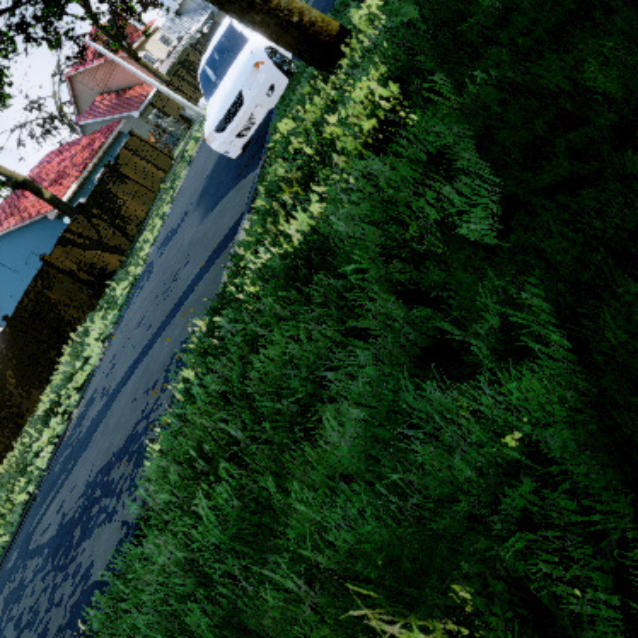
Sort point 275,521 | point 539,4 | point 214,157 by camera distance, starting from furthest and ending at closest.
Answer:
point 214,157 → point 539,4 → point 275,521

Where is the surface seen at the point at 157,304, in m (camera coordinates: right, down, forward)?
(-2.69, -0.26, 8.82)

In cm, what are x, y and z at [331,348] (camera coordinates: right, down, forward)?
(5, 13, 270)

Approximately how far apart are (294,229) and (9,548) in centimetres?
901

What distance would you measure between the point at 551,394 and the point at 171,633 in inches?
90.1

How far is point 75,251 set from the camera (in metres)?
19.1

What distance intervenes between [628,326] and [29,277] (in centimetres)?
3149

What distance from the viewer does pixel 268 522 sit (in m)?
2.28

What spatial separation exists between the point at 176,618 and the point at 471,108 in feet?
9.97

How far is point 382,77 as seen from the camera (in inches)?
147

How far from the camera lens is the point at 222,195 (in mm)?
8763

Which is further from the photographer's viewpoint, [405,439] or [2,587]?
[2,587]

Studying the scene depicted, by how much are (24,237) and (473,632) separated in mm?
29660

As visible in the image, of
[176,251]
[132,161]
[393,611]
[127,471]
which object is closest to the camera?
[393,611]

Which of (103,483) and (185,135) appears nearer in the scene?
(103,483)

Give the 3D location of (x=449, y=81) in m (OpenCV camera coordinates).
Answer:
(0.74, -1.38, 3.08)

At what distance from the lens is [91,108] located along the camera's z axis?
36.3 metres

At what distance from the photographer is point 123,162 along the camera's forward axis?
23492mm

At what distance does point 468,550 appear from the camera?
163cm

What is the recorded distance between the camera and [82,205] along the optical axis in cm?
2042

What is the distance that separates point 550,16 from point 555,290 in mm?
1600

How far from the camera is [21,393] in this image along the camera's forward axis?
1849 cm
